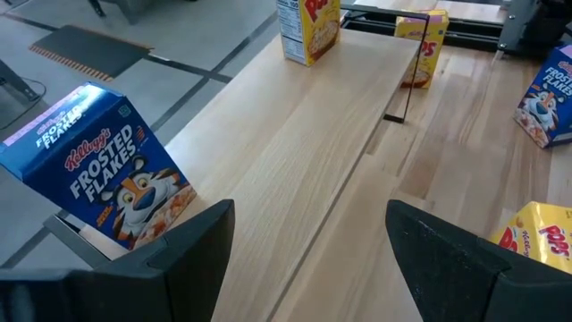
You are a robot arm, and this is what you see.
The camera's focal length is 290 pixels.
Operator: Relative to the hand, does the blue box seen at [98, 174] fall on the left or right?
Robot: left
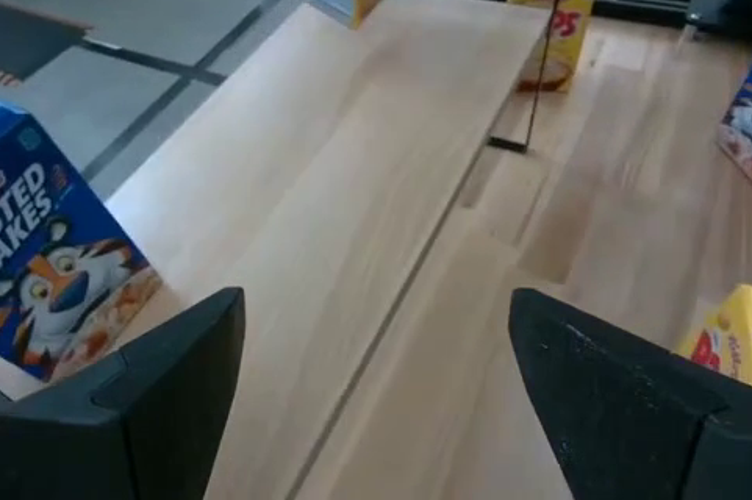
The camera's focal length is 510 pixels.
Operator: Relative to the hand, does the blue box seen at [7, 252] fall on the left or right?
Robot: left
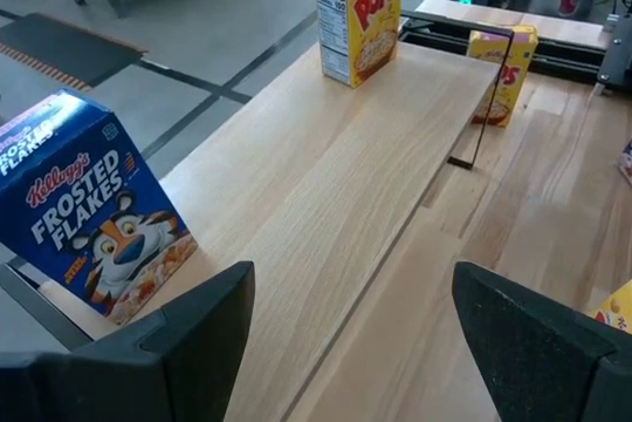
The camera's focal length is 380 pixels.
Operator: Relative to the hand, does the shelved blue box seen at [82, 205] fall on the left or right?
Robot: left
